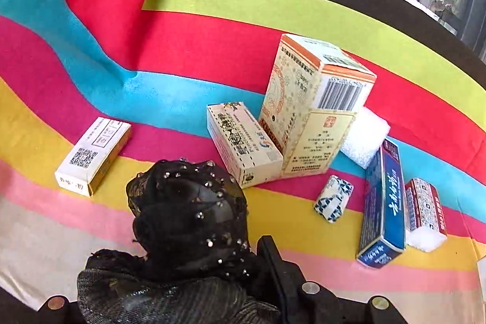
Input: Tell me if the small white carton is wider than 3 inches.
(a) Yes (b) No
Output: b
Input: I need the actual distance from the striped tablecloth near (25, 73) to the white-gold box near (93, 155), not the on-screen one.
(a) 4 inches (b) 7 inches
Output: a
